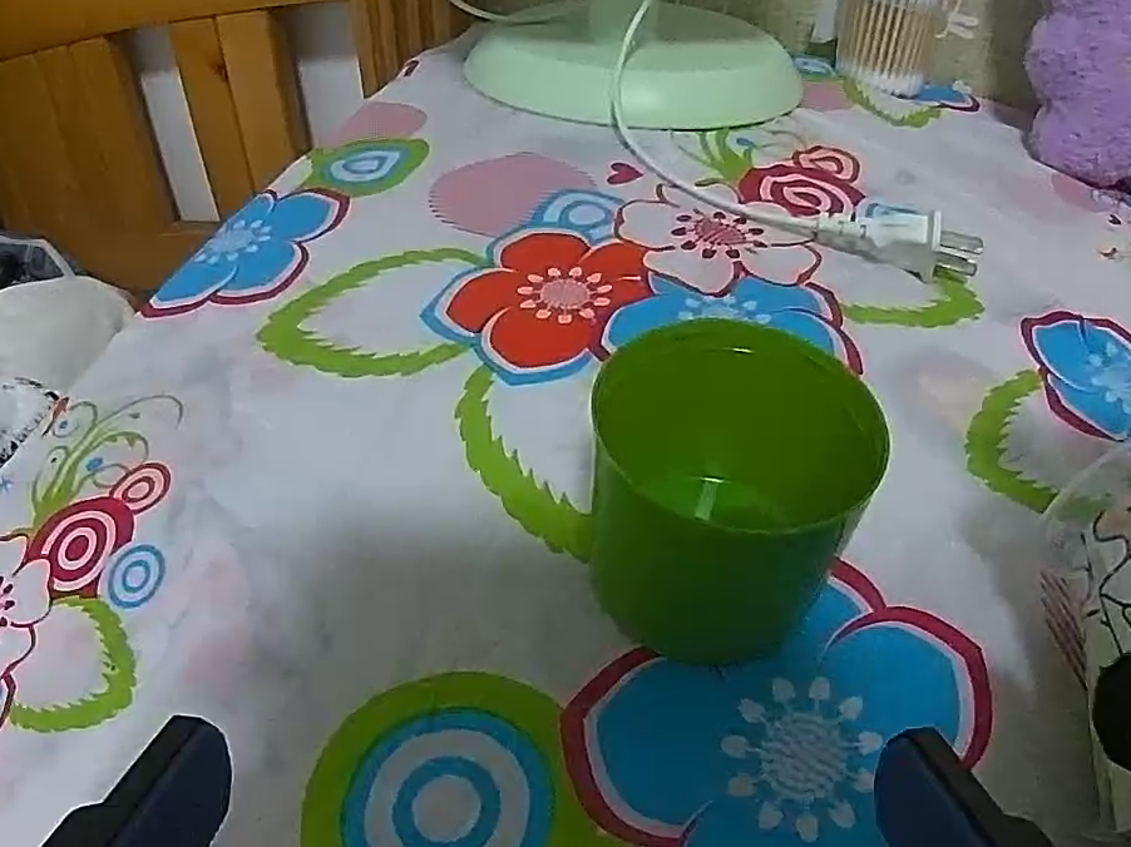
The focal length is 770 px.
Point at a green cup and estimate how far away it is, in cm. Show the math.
Position in the image: (740, 445)
Edges: (736, 661), (741, 324)
Size in pixels = sqrt((741 - 736)^2 + (661 - 324)^2) = 337 px
Physical size ≈ 6.5 cm
Distance from the camera = focal length * physical size / size in pixels = 770 * 6.5 / 337 = 14.9 cm
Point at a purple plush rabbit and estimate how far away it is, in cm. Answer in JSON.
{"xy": [1116, 31], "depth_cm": 25.0}
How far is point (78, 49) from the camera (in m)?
0.468
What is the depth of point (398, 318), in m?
0.219
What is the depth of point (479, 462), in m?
0.183
